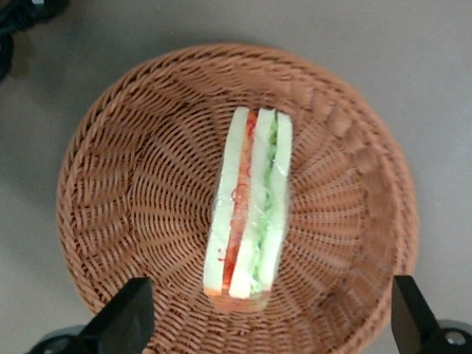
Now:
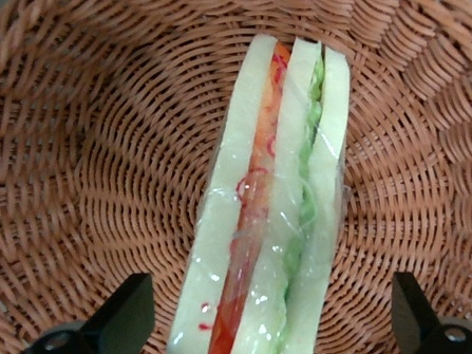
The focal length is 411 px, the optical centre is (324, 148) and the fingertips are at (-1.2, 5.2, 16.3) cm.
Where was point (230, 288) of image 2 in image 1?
[231, 242]
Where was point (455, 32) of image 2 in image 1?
[342, 104]
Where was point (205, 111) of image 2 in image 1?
[209, 153]
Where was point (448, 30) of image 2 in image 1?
[339, 103]
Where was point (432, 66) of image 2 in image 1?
[340, 118]
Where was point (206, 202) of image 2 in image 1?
[216, 203]
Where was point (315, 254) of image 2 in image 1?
[274, 224]
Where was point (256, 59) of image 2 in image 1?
[237, 123]
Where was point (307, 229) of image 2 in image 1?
[269, 213]
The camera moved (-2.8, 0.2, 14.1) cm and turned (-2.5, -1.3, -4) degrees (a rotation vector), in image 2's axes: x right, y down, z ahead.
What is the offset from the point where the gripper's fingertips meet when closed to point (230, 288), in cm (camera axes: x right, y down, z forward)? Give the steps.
Match in image 1: (231, 242)
Lens distortion: small
With the camera's turn undone = (231, 242) rotated by (2.5, 1.3, 4) degrees = (236, 217)
Parallax in y = 217 - 288 = -71 px
Pixels from centre = 217 - 148 = 69 px
Depth = (focal length × move down - pixels from centre × move ahead) / parallax = (411 × 0.2 - 69 × 14.1) / (-71) = (82.2 - 972.9) / (-71) = -890.7 / (-71) = 12.5 cm
Right of the camera = (x - centre x) × depth / focal length = (230 - 324) × 12.5 / 411 = -2.9 cm
Down from the camera = (y - centre y) × depth / focal length = (288 - 148) × 12.5 / 411 = 4.3 cm
Offset = (right, down, depth) - fingertips = (-2.9, 4.3, 12.5) - (-1.2, 5.2, 16.3) = (-1.7, -0.9, -3.8) cm
Between the fingers? maybe
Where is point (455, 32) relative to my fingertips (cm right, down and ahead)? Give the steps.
Match in image 1: (342, 104)
Lens distortion: small
With the camera's turn undone = (342, 104) rotated by (2.5, 1.3, 4) degrees = (355, 87)
Parallax in x = 355 - 455 = -100 px
Pixels from centre = 355 - 324 = 31 px
Depth = (focal length × move right - pixels from centre × move ahead) / parallax = (411 × (-2.8) - 31 × 14.1) / (-100) = (-1150.8 - 437.1) / (-100) = -1587.9 / (-100) = 15.9 cm
Right of the camera = (x - centre x) × depth / focal length = (455 - 324) × 15.9 / 411 = 5.1 cm
Down from the camera = (y - centre y) × depth / focal length = (32 - 148) × 15.9 / 411 = -4.5 cm
Offset = (right, down, depth) - fingertips = (5.1, -4.5, 15.9) - (-1.2, 5.2, 16.3) = (6.3, -9.7, -0.4) cm
Between the fingers? no
